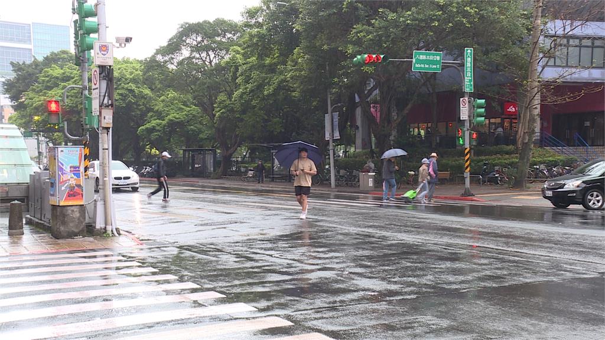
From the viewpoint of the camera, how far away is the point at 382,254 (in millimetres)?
10086

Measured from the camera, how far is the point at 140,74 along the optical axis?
191 ft

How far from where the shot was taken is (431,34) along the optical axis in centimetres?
2573

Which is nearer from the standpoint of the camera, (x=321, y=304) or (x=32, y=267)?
(x=321, y=304)

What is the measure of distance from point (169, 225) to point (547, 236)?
921 centimetres

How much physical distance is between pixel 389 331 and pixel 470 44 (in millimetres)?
24745

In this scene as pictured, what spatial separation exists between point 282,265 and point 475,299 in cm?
339

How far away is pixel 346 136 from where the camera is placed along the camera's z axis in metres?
52.8

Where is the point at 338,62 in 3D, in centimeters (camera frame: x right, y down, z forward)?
(201, -603, 3198)

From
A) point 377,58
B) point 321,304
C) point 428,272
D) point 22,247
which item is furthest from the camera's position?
point 377,58

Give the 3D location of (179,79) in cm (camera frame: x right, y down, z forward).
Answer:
(-1027, -751, 4744)

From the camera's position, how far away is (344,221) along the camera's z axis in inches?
600

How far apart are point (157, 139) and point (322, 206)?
4003 cm

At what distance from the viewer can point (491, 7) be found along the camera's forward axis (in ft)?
84.9

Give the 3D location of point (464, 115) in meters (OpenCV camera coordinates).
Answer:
(7.09, -2.40, 24.95)

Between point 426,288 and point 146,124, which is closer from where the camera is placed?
point 426,288

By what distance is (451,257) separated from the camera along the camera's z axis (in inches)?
383

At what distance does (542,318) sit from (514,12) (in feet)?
79.1

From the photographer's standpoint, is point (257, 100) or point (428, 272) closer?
point (428, 272)

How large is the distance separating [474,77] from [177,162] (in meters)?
33.2

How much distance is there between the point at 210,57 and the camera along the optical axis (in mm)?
47781

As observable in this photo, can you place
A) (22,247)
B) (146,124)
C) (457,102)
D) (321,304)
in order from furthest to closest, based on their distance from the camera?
(146,124) → (457,102) → (22,247) → (321,304)

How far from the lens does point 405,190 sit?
30031 millimetres
